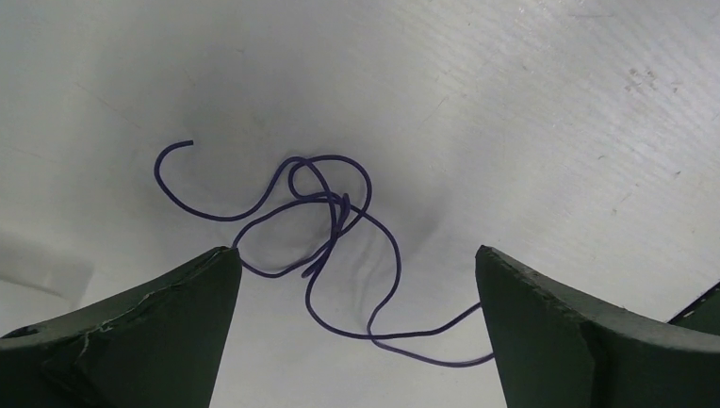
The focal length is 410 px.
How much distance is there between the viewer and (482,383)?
236 mm

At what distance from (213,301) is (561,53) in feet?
0.47

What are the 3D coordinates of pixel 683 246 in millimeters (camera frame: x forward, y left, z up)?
(189, -153, -20)

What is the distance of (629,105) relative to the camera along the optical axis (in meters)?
0.15

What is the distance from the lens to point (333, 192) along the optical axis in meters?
0.17

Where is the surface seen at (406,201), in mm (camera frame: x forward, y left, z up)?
(173, -19, 1)

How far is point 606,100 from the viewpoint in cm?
15.3

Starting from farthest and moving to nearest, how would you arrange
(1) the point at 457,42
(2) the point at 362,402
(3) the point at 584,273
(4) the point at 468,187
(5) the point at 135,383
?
(2) the point at 362,402
(3) the point at 584,273
(4) the point at 468,187
(1) the point at 457,42
(5) the point at 135,383

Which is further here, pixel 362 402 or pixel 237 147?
pixel 362 402

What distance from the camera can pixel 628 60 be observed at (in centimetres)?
14.6

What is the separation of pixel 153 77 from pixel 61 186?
0.06 meters

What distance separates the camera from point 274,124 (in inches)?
6.07

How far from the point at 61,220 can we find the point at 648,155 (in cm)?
24.7

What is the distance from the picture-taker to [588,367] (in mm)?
75

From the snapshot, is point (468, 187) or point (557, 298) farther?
point (468, 187)

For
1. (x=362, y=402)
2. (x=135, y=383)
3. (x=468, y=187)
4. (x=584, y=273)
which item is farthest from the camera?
(x=362, y=402)

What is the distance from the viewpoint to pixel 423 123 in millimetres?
156

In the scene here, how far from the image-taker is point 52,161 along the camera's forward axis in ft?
0.52

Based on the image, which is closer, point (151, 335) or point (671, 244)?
point (151, 335)

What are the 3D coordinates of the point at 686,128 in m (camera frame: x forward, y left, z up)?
(0.160, -0.130, 0.030)

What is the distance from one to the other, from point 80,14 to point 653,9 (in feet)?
0.63

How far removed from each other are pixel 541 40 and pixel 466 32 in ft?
0.09

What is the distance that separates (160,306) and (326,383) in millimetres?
163
